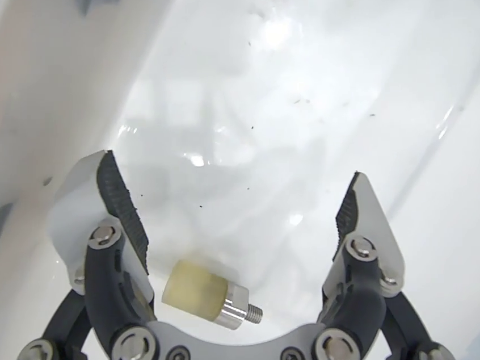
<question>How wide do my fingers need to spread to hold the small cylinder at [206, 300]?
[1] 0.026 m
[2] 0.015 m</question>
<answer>[1]</answer>
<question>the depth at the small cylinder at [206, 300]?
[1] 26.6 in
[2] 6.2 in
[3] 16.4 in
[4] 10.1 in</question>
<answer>[2]</answer>
